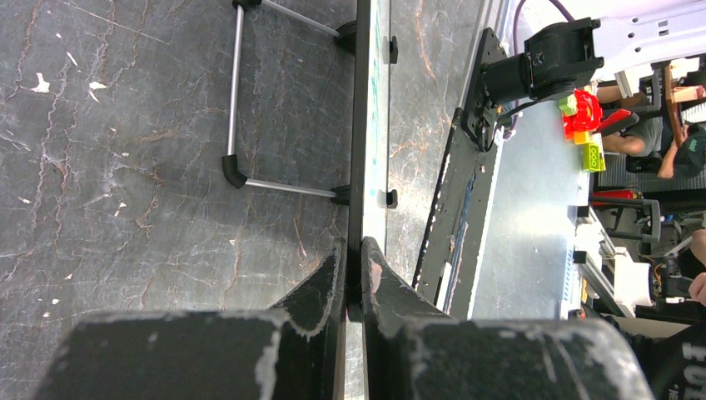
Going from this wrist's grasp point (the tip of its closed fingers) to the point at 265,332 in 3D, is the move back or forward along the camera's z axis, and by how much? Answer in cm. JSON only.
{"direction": "back", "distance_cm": 11.1}

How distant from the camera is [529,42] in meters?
0.465

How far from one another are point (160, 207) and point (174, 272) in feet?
0.141

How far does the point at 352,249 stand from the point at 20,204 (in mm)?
185

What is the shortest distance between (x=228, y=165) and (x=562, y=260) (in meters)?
0.720

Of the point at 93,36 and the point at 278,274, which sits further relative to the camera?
the point at 278,274

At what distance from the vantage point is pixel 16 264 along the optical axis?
0.603ft

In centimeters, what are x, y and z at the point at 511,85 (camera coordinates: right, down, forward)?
(21.3, -16.1, 50.0)

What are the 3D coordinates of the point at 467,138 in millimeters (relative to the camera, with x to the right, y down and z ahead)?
(153, -88, 506)

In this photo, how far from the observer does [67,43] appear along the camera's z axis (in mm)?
205

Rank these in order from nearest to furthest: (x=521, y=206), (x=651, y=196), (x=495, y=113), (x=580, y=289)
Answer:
(x=495, y=113), (x=521, y=206), (x=580, y=289), (x=651, y=196)

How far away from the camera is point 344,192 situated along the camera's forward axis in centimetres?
33.8

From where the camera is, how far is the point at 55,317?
0.633 feet

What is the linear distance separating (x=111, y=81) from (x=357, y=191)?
0.185 m

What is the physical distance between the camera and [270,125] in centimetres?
29.3

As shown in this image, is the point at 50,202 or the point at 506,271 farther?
the point at 506,271

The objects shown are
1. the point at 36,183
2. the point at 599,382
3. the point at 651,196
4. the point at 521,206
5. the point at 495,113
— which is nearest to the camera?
the point at 599,382

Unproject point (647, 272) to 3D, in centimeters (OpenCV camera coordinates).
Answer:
(74.5, 18.5, 91.9)

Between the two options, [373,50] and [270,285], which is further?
[270,285]

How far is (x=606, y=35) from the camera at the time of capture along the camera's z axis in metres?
0.416

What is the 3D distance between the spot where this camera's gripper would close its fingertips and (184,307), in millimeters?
154

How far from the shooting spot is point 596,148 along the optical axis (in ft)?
2.899

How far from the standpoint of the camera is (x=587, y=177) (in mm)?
917

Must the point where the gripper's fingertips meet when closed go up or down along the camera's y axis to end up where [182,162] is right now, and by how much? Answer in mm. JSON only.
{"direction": "up", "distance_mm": 44}

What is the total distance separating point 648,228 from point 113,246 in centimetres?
192.1

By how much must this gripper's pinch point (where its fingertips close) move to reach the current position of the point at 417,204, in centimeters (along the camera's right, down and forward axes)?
(7.0, -1.4, 27.1)

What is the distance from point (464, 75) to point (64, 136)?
470 mm
